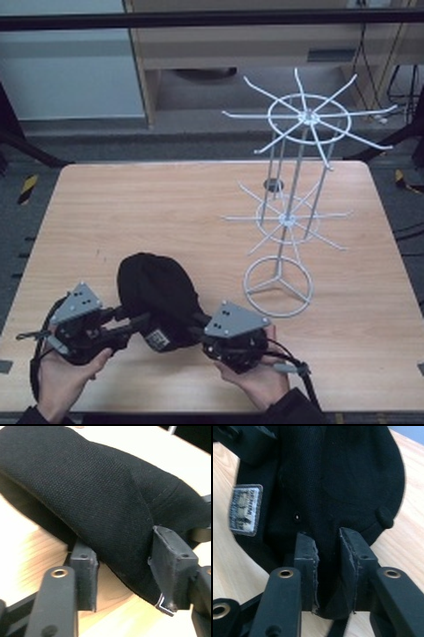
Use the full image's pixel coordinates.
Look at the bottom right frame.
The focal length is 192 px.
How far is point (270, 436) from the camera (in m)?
0.094
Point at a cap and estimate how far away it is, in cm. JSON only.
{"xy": [335, 479], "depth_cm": 11.1}
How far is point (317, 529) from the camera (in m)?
0.095
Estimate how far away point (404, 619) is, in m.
0.049
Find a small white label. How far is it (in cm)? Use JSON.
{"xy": [246, 509], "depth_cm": 10.8}
